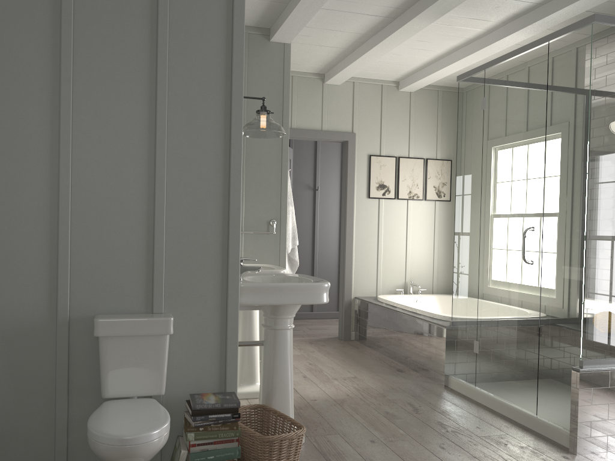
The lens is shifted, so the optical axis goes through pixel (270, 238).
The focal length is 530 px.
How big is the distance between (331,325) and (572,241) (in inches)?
151

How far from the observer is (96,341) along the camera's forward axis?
7.63 feet

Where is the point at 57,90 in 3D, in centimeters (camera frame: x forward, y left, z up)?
(226, 90, 63)

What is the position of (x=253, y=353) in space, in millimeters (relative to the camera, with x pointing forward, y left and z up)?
(3697, 121, -802)

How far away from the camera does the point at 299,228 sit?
685 cm

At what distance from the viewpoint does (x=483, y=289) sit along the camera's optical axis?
3.69m

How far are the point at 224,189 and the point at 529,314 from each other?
209 centimetres

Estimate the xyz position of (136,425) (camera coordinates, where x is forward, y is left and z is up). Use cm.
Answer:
(196, 50, -69)

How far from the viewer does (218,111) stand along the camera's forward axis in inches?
95.9

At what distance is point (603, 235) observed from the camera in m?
2.90

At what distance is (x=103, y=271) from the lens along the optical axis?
7.63 feet

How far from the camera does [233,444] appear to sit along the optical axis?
91.2 inches

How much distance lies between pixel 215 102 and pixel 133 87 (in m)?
0.37

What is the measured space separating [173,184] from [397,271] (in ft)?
12.8

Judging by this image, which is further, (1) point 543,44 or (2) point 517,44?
(2) point 517,44

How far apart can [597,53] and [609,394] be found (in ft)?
6.06

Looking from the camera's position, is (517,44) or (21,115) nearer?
(21,115)

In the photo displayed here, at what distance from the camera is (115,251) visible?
91.9 inches

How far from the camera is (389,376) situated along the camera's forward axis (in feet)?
14.1

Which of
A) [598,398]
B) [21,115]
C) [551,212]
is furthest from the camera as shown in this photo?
[551,212]

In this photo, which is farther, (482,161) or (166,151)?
(482,161)

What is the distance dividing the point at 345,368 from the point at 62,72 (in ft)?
10.6

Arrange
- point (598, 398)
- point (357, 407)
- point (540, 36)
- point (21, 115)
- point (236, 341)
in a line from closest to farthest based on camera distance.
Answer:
point (21, 115), point (236, 341), point (598, 398), point (357, 407), point (540, 36)
